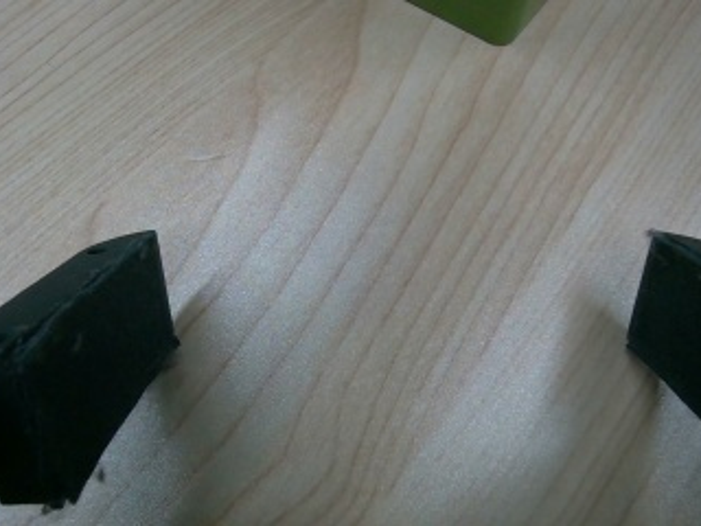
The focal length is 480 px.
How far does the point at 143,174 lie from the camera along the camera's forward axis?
0.112 meters

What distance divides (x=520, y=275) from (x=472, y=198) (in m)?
0.021

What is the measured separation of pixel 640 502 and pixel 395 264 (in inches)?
2.51

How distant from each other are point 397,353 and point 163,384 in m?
0.046

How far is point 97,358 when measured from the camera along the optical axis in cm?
6.6

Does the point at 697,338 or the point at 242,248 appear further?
the point at 242,248

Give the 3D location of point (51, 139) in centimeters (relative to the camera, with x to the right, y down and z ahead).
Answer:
(-7.2, -3.0, 11.6)

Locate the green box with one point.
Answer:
(478, 18)

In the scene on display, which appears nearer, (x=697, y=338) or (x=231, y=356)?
(x=697, y=338)

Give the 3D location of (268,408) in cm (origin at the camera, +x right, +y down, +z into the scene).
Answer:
(-1.6, 2.8, 9.2)

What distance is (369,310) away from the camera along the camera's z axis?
98mm

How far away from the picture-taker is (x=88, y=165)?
11.3 cm

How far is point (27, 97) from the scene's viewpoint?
4.75 inches

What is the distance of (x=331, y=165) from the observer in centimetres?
11.1

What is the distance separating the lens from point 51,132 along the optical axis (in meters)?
0.117

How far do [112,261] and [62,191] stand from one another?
53 mm

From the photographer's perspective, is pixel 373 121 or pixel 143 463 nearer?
pixel 143 463

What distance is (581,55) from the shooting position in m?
0.122
